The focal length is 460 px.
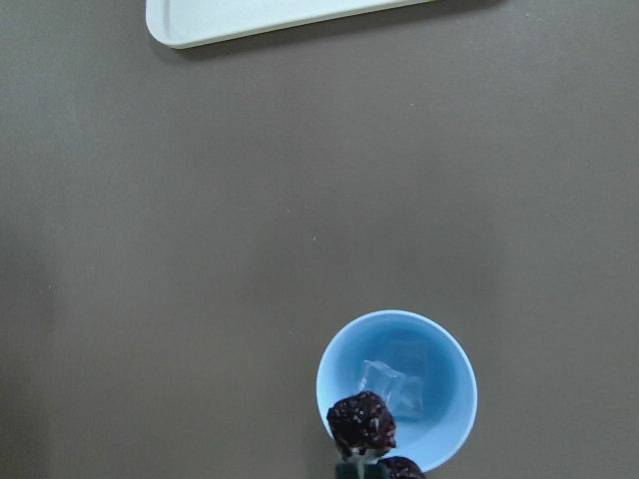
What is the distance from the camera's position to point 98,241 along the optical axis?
37.0 cm

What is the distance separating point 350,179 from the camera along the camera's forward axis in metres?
0.331

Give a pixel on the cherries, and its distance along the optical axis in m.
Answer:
(361, 424), 0.154 m

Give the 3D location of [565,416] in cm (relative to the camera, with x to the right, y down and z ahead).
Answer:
(14.7, 10.7, 27.6)

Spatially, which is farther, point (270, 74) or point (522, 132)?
point (270, 74)

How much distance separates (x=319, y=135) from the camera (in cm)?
34.3

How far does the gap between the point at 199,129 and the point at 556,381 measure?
30.9cm

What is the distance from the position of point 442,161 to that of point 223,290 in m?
0.182

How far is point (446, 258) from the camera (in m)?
0.307

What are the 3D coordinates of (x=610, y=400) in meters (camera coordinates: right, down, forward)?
(0.171, 0.096, 0.272)

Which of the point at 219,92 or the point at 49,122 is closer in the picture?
the point at 219,92

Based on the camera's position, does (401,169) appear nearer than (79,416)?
Yes

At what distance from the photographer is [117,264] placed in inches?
14.27

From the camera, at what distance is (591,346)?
279mm

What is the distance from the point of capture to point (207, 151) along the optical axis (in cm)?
36.2

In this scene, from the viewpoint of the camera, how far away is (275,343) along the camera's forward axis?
0.323 meters

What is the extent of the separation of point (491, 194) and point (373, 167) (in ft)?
0.268

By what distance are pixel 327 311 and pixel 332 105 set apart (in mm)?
152
